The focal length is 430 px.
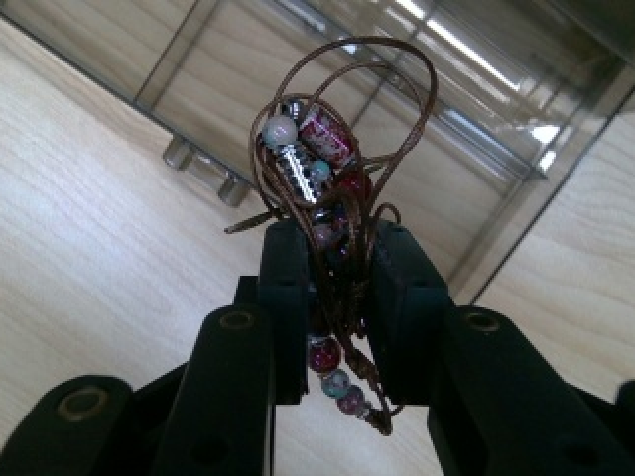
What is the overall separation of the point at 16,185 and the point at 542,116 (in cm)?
22.1

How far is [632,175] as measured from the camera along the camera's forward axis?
18.9 cm

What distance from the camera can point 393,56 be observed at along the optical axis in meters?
0.177

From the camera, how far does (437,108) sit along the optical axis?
18.0cm

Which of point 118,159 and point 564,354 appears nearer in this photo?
point 118,159

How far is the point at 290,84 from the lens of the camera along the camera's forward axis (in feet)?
0.576

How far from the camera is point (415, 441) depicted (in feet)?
0.639

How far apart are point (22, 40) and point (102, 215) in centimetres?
7.6

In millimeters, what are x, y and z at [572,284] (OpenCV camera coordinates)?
(111, 20, 192)

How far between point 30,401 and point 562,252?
240 mm

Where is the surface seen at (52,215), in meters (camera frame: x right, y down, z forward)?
(-0.111, -0.010, 0.175)

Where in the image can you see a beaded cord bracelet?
[326, 157]

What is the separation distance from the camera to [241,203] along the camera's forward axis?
167 mm

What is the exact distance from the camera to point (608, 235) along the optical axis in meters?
0.191

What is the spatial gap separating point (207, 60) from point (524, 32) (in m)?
0.130

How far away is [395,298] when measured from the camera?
3.07 inches

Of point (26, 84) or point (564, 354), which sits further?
point (564, 354)
